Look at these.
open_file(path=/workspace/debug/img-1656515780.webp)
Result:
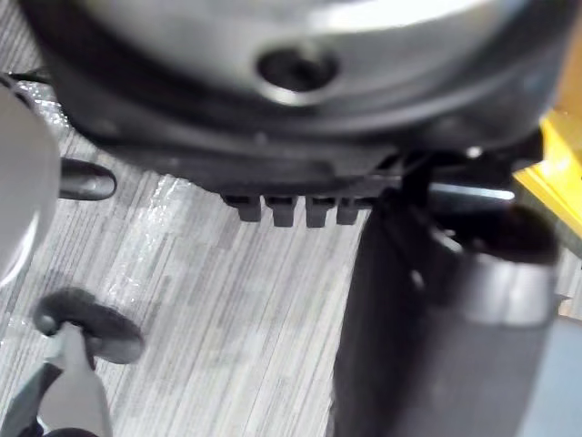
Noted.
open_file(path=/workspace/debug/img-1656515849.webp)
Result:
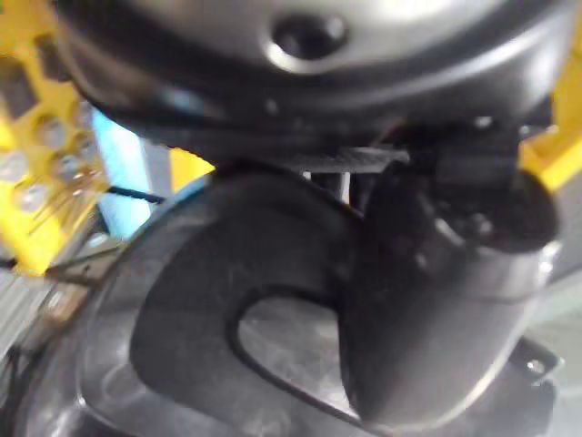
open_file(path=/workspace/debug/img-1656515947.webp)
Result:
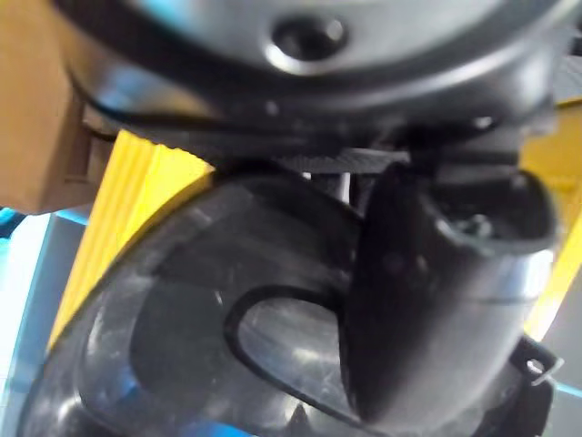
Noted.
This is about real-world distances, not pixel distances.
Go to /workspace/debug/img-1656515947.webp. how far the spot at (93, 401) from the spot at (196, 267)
2.2 in
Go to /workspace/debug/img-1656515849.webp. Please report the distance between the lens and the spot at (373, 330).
2.5 in
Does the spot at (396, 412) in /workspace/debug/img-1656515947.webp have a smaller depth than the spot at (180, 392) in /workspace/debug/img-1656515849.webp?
yep
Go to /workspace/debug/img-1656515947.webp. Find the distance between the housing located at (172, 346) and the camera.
3.5 in
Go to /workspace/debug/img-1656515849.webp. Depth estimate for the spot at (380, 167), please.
2.6 in
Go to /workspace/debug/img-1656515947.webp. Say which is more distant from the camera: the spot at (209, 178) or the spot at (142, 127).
the spot at (209, 178)
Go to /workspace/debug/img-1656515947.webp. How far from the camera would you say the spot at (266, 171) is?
3.0 in
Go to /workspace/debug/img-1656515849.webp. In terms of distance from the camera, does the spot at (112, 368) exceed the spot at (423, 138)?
yep
